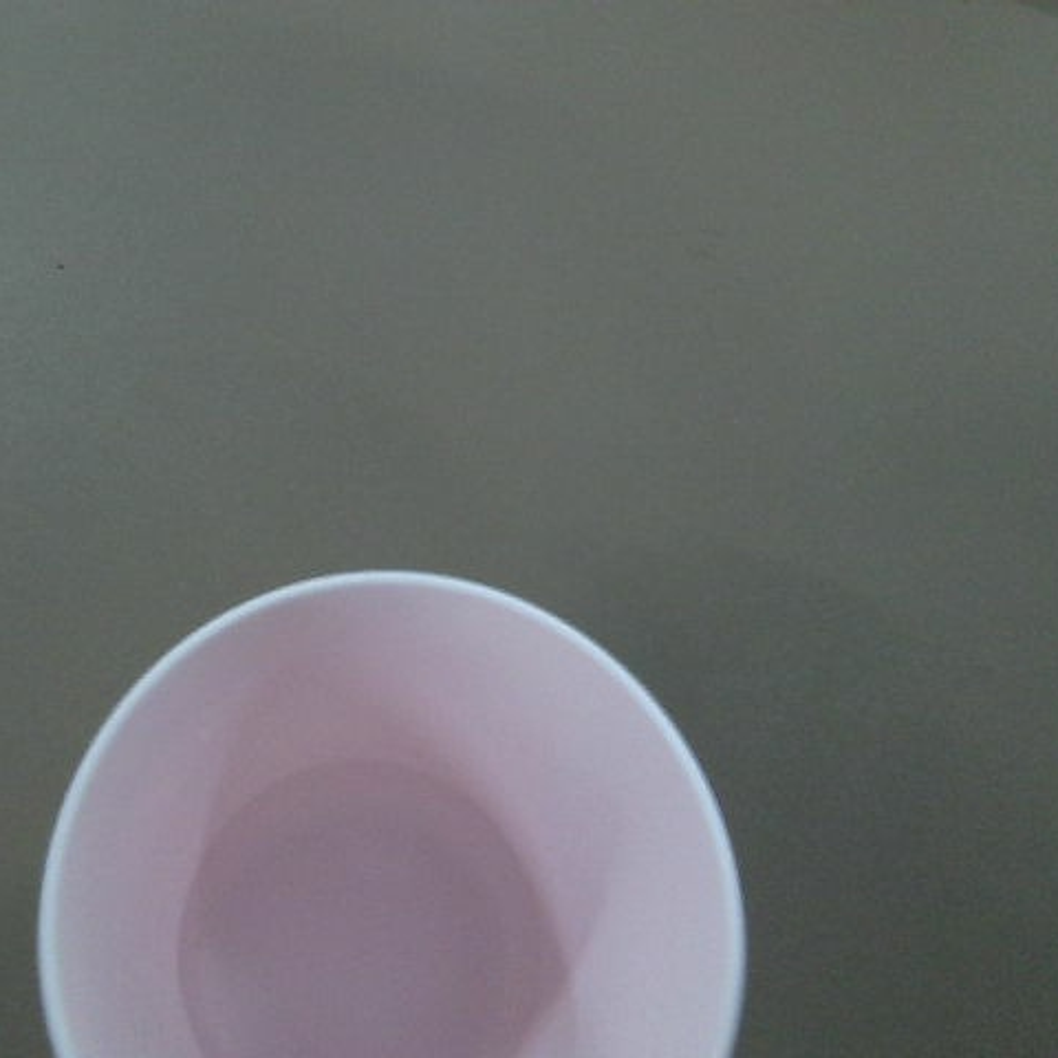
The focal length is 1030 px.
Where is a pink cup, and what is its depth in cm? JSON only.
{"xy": [384, 821], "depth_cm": 19.0}
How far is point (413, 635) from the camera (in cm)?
14.4
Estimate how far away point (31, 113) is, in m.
0.268
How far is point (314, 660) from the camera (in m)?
0.148
